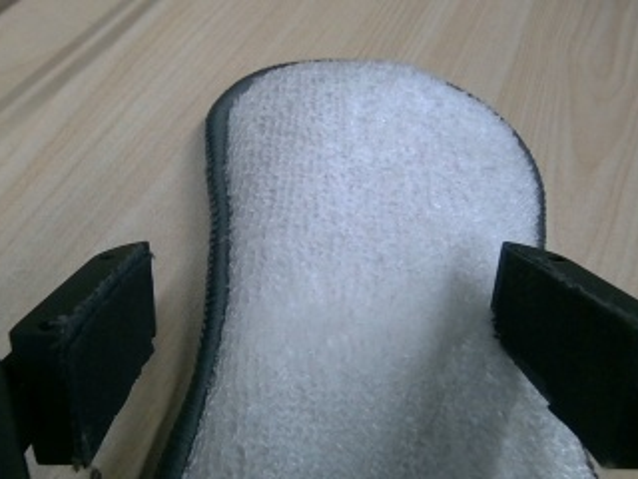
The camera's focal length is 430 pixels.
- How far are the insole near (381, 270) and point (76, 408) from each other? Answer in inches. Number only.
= 2.8
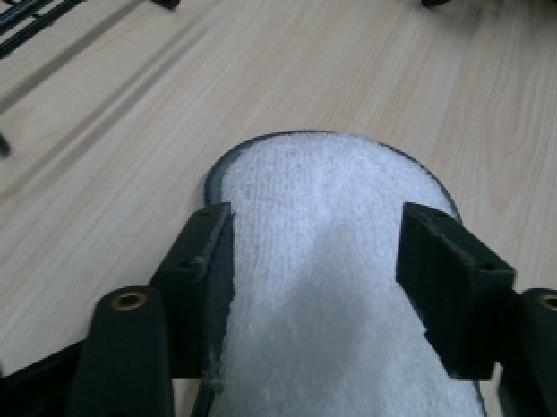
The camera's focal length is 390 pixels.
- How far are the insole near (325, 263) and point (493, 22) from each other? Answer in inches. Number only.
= 9.3
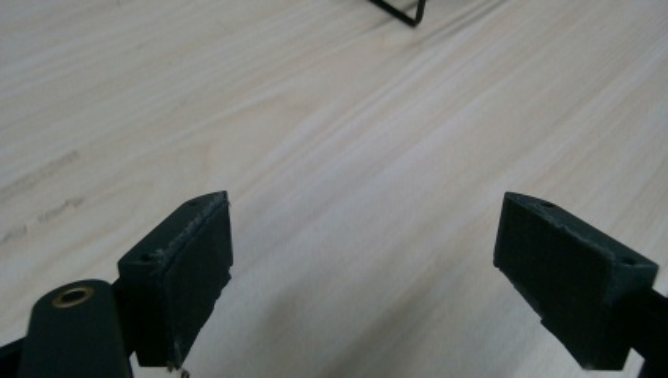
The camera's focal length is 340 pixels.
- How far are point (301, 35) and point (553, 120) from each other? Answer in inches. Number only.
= 5.8
